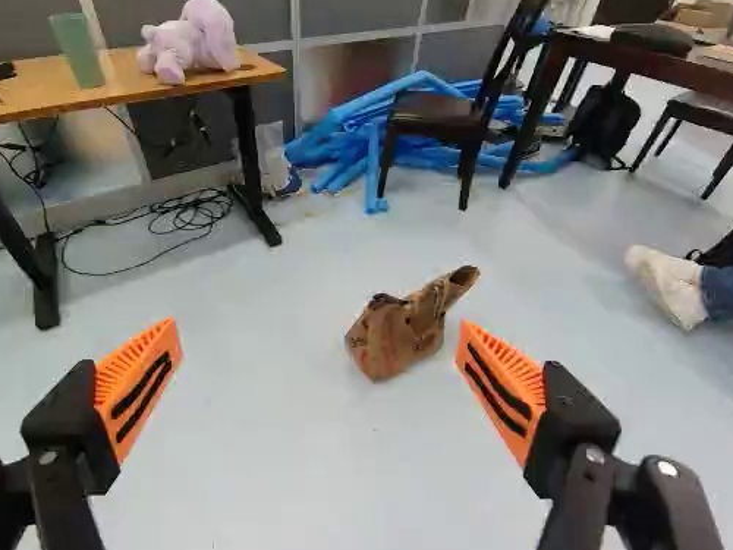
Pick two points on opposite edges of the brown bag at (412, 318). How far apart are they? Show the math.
Real size: about 42.8 cm
Opposite edges: (352, 354), (474, 282)
Apparent size = sqrt((474 - 352)^2 + (354 - 282)^2) = 142 px
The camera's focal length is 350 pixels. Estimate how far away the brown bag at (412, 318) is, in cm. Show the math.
Depth = focal length * real size / apparent size = 350 * 42.8 / 142 = 105.5 cm
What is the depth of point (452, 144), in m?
2.035
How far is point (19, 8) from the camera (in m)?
1.200
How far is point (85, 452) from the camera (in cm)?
11.2
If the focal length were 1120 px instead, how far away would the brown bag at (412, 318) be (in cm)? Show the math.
Depth = focal length * real size / apparent size = 1120 * 42.8 / 142 = 337.6 cm
